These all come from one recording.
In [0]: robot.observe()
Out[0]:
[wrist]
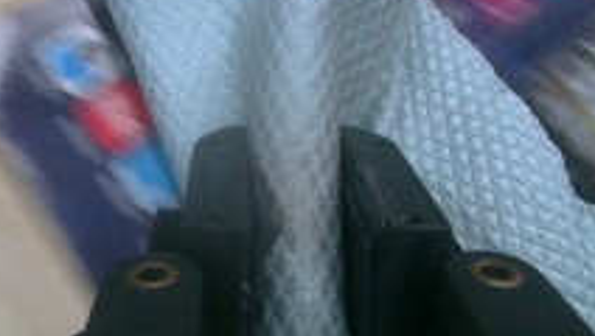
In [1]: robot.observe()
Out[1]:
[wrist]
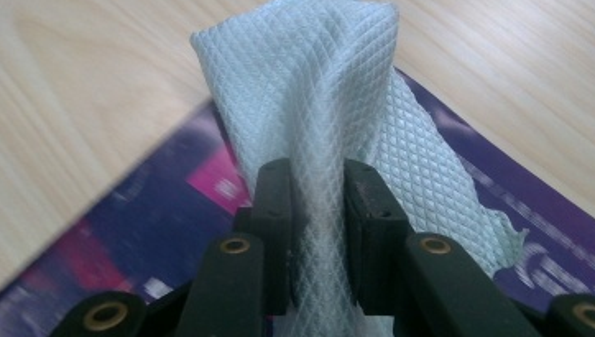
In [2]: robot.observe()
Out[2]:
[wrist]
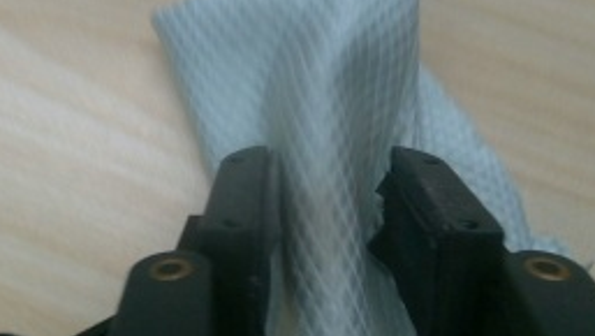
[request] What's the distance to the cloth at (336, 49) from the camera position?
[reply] 8.7 cm.
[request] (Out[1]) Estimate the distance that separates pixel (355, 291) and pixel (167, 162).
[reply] 8.1 cm.
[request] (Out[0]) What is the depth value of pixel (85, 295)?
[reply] 11.5 cm.
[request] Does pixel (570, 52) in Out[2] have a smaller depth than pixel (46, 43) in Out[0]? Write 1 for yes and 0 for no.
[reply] 0
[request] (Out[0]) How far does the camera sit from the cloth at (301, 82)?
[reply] 8.2 cm.
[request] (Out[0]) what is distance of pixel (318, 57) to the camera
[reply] 8.3 cm.
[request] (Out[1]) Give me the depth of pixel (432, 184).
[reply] 9.6 cm.
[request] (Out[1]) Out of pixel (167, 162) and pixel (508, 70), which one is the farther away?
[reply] Pixel (508, 70).
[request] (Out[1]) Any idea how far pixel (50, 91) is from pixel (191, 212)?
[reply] 7.3 cm.
